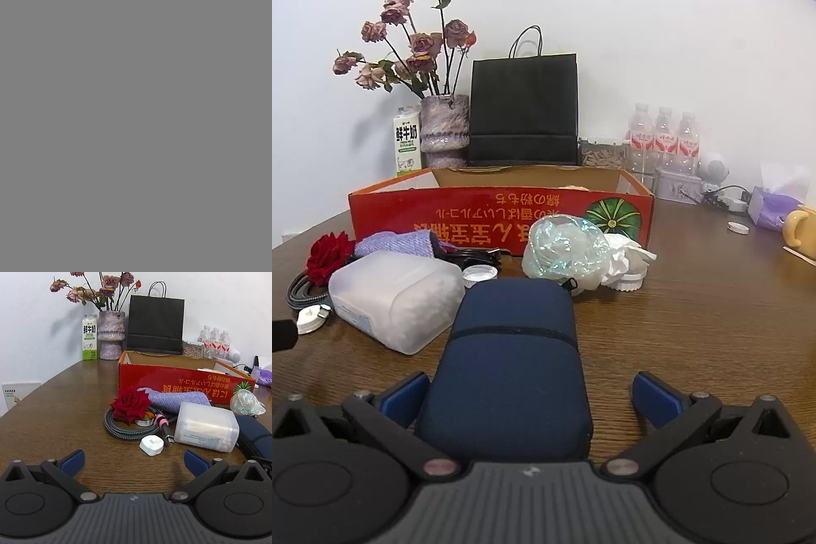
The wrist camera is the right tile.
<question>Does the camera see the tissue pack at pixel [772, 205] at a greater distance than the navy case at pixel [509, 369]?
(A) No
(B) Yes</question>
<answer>(B) Yes</answer>
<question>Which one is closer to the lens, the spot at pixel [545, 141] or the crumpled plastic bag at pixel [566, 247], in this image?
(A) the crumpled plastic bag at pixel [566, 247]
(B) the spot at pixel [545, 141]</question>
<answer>(A) the crumpled plastic bag at pixel [566, 247]</answer>
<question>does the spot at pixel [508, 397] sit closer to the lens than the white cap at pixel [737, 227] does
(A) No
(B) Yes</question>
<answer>(B) Yes</answer>
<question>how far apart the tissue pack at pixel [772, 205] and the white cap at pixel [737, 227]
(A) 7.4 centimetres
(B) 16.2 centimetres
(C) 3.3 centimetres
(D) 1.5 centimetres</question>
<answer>(B) 16.2 centimetres</answer>
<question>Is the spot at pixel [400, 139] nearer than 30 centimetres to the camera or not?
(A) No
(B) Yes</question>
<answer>(A) No</answer>
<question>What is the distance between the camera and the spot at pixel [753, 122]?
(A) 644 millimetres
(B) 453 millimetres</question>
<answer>(A) 644 millimetres</answer>
